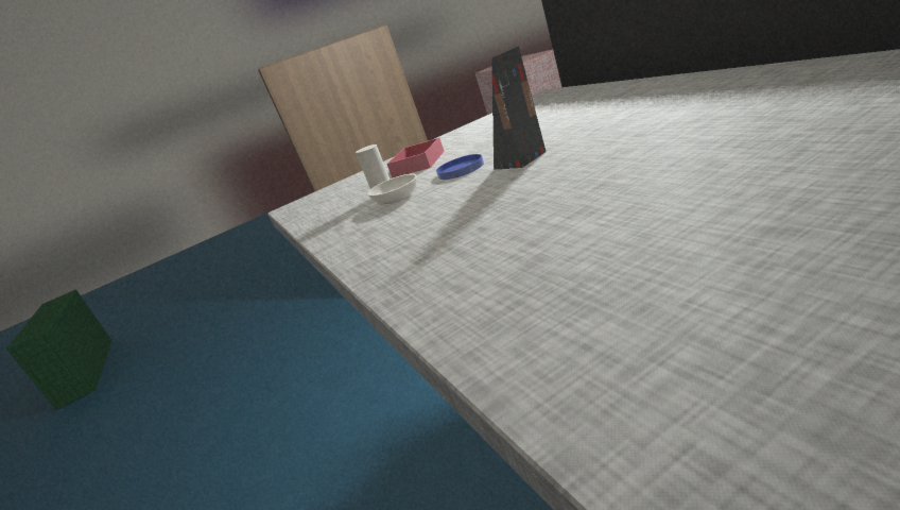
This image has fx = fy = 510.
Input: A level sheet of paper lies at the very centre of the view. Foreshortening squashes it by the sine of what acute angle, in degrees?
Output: 22°
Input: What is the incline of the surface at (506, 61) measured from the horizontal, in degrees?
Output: 90°
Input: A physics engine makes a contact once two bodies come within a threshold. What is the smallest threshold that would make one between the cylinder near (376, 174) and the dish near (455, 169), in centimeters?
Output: 8cm
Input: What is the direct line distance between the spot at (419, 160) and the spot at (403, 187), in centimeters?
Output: 17cm
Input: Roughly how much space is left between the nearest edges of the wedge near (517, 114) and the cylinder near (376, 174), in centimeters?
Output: 18cm
